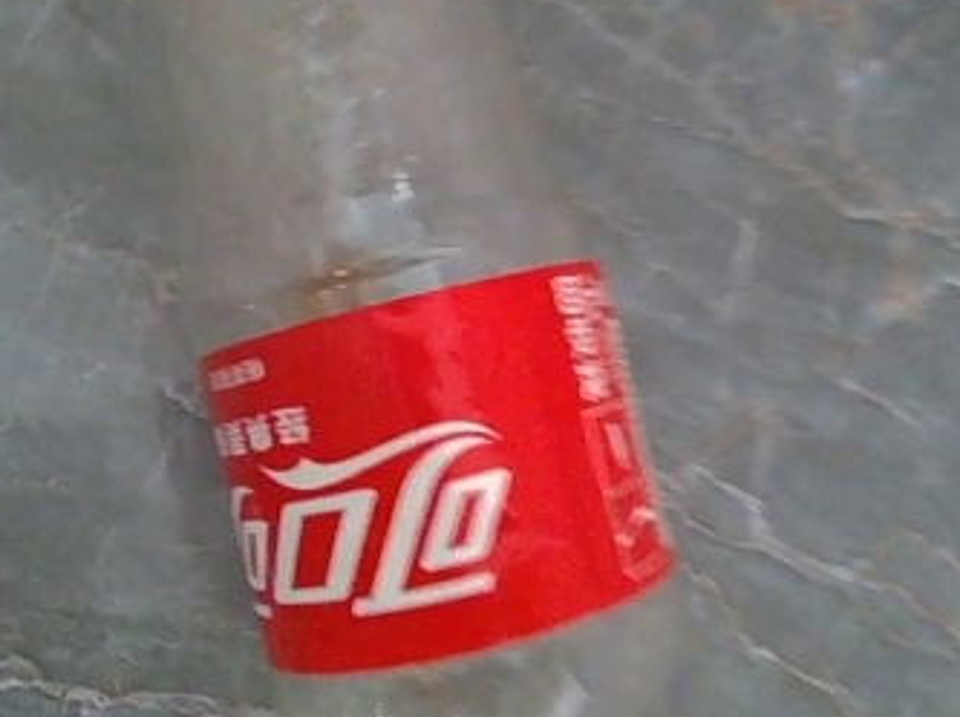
- Give the distance from the end effector fingertips to the red label at column 428, row 508.
- 46 mm.
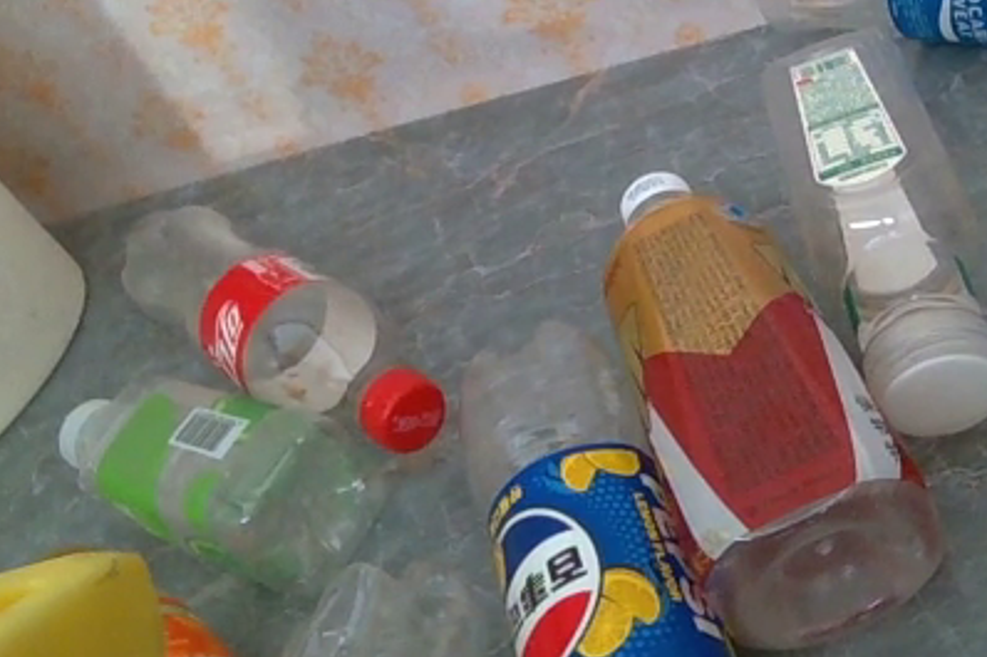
- Give the distance from the end effector fingertips to the loose red cap.
- 280 mm.
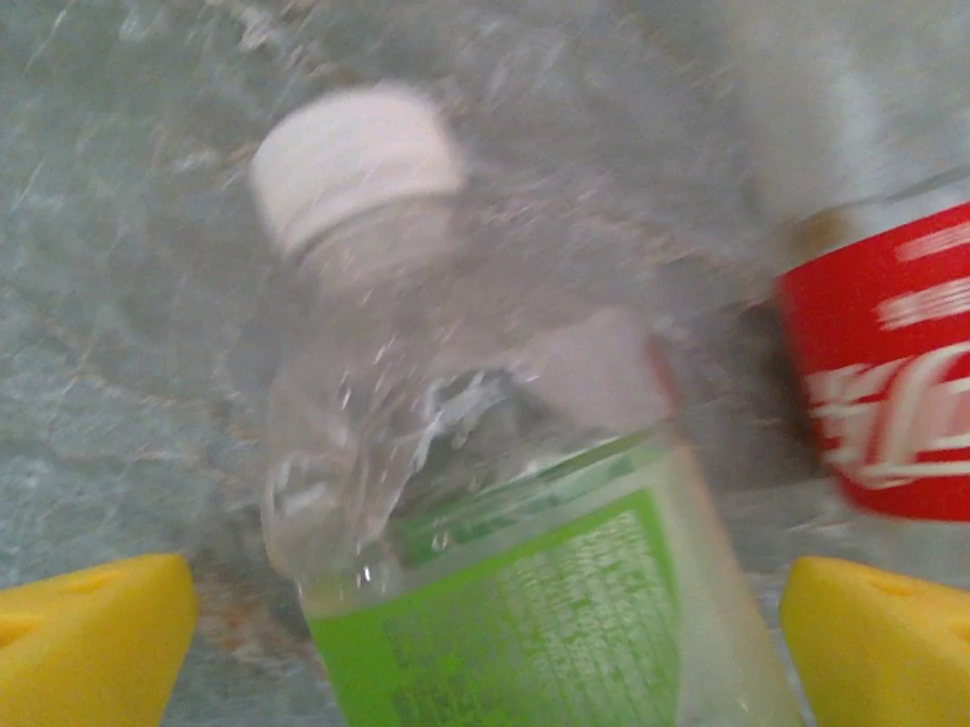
- Give the distance from the end effector fingertips to the green-label bottle at column 499, row 577.
- 31 mm.
